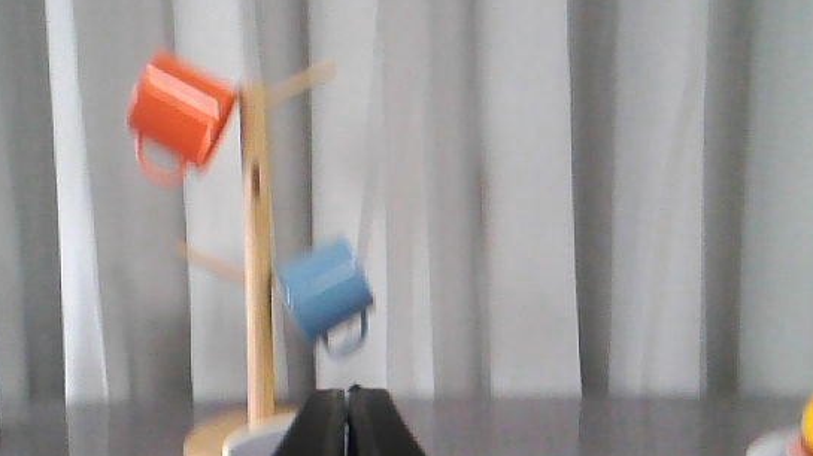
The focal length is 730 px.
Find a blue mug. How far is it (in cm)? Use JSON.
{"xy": [327, 295], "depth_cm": 58.6}
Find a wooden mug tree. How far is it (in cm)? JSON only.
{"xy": [258, 267], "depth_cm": 60.3}
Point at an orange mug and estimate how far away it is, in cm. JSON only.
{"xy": [179, 111], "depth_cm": 57.7}
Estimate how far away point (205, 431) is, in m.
0.63
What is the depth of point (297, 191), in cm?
78.4
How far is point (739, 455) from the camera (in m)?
0.59
